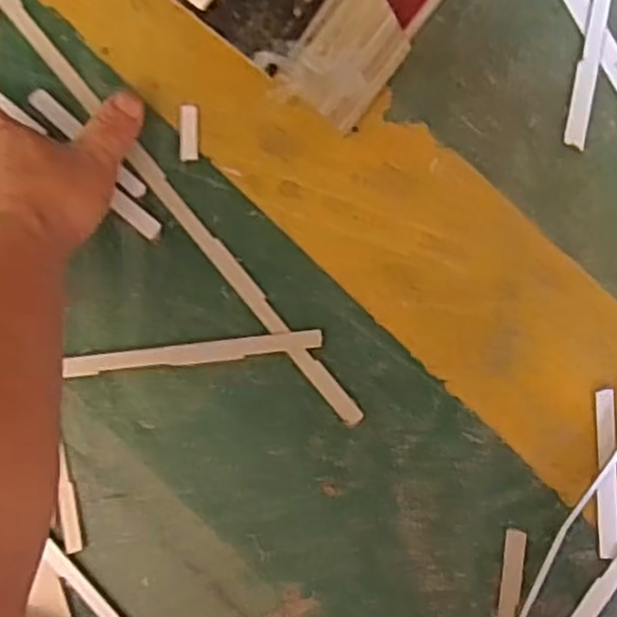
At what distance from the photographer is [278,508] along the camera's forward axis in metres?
0.449

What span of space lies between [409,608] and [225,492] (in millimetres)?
137

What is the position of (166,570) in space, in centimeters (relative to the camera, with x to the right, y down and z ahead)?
(-9.0, 17.0, 47.1)

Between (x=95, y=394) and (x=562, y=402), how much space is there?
293 millimetres

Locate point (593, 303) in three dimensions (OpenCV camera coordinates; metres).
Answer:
(0.162, -0.004, 0.394)

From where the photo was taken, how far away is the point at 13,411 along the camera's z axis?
0.293 m

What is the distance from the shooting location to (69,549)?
490 mm

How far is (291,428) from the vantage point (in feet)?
1.475

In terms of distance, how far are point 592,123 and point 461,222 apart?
9.0cm

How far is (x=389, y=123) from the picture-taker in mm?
439

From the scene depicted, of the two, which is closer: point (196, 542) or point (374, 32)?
point (374, 32)

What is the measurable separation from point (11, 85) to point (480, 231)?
0.306 metres

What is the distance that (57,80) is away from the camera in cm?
51.2

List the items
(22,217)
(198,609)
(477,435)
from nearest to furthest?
1. (22,217)
2. (477,435)
3. (198,609)

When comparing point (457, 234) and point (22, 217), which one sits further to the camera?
point (457, 234)

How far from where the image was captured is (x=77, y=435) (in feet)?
1.636

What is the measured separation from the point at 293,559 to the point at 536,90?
1.025ft

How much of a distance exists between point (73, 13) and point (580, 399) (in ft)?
1.265

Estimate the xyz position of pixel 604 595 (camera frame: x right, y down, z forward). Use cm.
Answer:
(16.9, 16.5, 37.3)

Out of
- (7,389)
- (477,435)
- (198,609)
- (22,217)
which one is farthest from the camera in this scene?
(198,609)

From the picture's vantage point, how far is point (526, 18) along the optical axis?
416 mm

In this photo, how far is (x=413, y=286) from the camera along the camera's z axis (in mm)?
429

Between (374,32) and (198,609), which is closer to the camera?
(374,32)
